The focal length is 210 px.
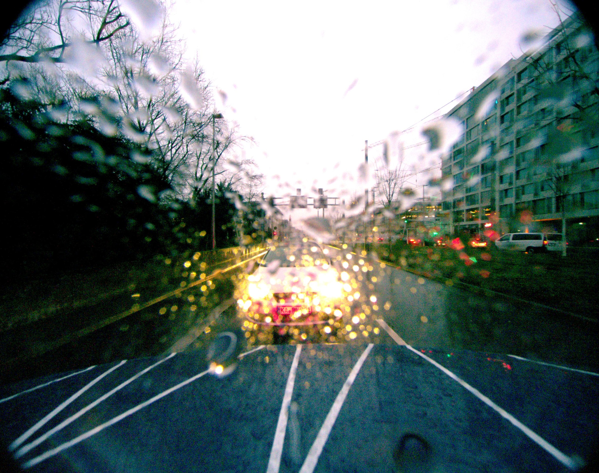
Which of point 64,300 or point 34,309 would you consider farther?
point 64,300

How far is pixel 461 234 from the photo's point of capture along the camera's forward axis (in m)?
48.5

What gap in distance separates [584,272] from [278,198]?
25.7 meters

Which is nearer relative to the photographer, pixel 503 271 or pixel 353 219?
pixel 503 271

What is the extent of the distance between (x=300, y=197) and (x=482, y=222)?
43.4 m

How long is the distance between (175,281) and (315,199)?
23.4 meters

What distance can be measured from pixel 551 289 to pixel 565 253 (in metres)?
13.0

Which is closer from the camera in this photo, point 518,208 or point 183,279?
point 183,279

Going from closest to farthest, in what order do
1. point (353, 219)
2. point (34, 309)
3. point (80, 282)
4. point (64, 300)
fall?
point (34, 309), point (64, 300), point (80, 282), point (353, 219)

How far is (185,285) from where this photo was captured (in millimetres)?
7118

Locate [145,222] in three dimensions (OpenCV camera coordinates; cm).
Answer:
(-583, -63, 791)

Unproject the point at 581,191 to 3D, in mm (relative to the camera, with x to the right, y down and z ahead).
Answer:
(37847, -6391, 28346)

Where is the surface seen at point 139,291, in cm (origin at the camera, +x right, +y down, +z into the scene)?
(-460, 150, 601)

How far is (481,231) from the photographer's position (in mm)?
35420

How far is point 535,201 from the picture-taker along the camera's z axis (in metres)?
34.2

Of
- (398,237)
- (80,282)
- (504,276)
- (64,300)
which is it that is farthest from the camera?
(398,237)

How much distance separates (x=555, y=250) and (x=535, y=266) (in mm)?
11431

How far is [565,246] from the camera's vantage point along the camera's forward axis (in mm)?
16460

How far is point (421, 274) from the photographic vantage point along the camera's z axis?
794cm

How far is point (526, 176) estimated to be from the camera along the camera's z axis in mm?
35137

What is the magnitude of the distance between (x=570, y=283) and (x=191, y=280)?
489 inches

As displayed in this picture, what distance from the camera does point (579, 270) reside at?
855cm

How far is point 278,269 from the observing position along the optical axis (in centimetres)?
551
